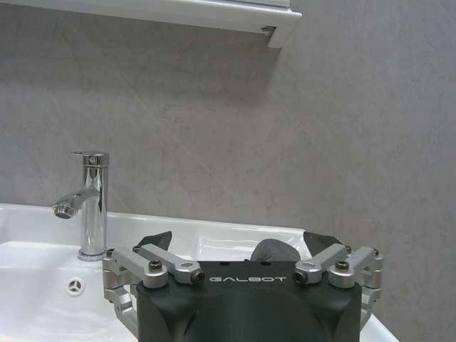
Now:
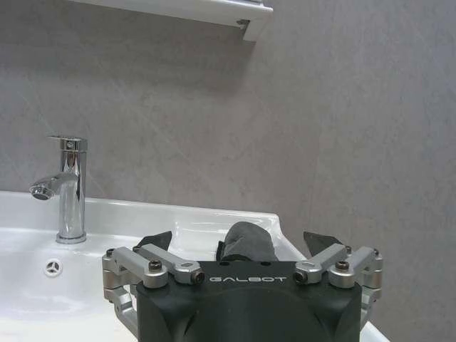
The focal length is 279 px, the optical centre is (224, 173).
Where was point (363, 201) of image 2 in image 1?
[398, 215]
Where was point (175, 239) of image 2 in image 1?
[198, 256]
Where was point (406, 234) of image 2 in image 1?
[448, 252]
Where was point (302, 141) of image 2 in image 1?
[331, 152]
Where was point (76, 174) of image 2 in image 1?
[98, 190]
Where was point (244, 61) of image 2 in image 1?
[269, 69]
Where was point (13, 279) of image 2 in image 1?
[36, 298]
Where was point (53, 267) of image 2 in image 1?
[75, 286]
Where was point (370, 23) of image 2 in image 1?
[405, 25]
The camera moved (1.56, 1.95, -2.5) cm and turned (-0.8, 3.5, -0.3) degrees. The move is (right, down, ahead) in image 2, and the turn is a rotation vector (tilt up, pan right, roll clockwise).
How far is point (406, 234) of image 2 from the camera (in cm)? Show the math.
Match in image 1: (448, 252)
Lens distortion: small
Without the rotation = (448, 252) rotated by (0.8, -3.5, 0.3) degrees = (420, 245)
Shift in x = 420 - 406 = 14 px
Pixels from centre = 420 - 224 = 196 px
Depth = (focal length × move right - pixels from centre × move ahead) / shift = (279 × 1.56 - 196 × (-2.5)) / 14 = (435.24 - (-490)) / 14 = 925.24 / 14 = 66.1 cm
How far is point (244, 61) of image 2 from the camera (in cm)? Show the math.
Match in image 1: (269, 69)
Lens distortion: small
Without the rotation = (269, 69) rotated by (0.8, -3.5, 0.3) degrees = (252, 66)
Shift in x = 252 - 244 = 8 px, too small to triangulate
Estimated depth ≈ 58.9 cm
